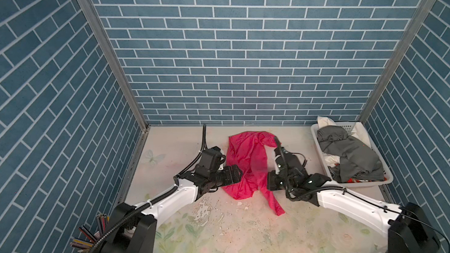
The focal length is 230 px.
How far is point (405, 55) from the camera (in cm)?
92.7
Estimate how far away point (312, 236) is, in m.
0.87
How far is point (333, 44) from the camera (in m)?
0.93
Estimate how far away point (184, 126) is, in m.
1.24
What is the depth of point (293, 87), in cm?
107.9
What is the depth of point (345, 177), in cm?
96.1
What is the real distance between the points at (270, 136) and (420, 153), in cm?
61.5
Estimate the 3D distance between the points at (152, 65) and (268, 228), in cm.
84.9
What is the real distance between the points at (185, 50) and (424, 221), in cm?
95.7
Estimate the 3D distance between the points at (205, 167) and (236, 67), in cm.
52.6
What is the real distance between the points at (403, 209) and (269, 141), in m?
0.72
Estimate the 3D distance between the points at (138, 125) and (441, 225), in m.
1.38
